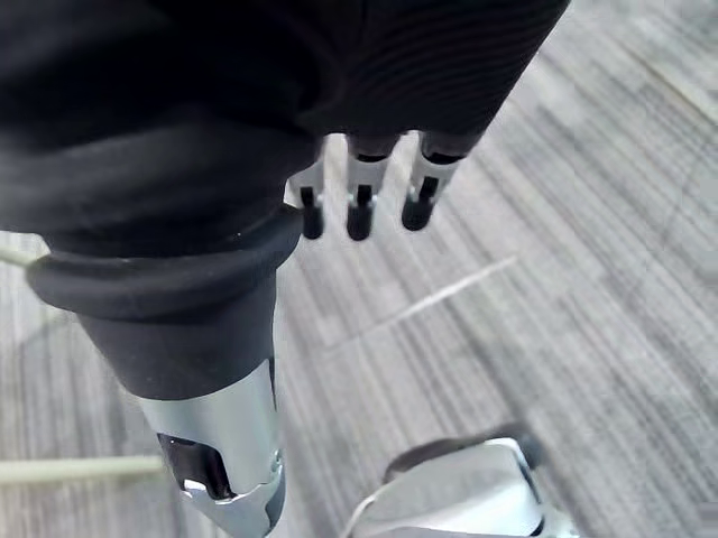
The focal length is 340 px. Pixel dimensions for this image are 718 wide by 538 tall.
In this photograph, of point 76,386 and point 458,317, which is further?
point 76,386

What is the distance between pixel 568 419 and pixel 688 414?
0.136 meters

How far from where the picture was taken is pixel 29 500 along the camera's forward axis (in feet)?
2.110

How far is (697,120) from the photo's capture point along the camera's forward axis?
1.732 ft

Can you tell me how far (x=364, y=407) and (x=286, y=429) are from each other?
0.439 feet

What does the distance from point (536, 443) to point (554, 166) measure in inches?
17.17

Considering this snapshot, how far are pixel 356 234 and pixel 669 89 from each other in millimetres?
716

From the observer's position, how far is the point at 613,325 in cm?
46.4

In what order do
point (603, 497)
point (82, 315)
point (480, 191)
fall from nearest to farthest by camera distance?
point (82, 315)
point (603, 497)
point (480, 191)

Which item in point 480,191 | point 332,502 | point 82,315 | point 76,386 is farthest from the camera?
point 76,386

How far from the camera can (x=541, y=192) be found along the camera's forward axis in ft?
1.826

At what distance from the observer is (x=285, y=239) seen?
0.210 ft

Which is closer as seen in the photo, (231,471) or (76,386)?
(231,471)

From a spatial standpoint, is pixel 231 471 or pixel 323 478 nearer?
pixel 231 471

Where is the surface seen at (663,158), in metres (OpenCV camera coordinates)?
(0.496, -0.195, 0.523)

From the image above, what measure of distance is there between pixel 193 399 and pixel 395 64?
0.225 ft

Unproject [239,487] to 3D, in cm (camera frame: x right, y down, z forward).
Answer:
(-2.3, 4.4, 7.3)

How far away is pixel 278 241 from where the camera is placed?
0.204 ft

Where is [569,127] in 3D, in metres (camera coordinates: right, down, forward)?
(0.384, -0.269, 0.583)

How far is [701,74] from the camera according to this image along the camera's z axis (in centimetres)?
55.2

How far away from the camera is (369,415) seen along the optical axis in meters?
0.513

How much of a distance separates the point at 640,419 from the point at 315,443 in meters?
0.437

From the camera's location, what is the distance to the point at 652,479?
39.7cm
